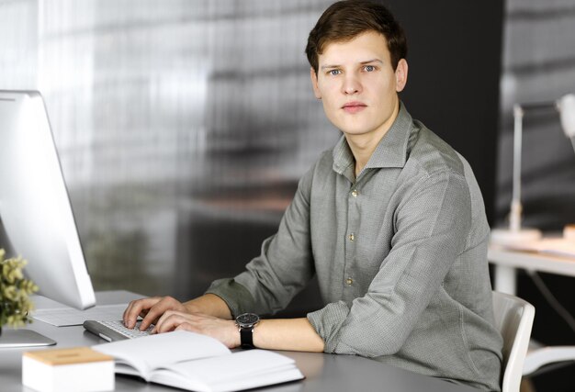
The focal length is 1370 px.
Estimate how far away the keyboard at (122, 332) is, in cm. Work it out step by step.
Edge pixels: (83, 328), (152, 330)
Real size: about 10.5 cm
Size in pixels = sqrt((152 - 83)^2 + (330 - 328)^2) = 69 px
Distance = focal length * real size / size in pixels = 1370 * 10.5 / 69 = 208.5 cm
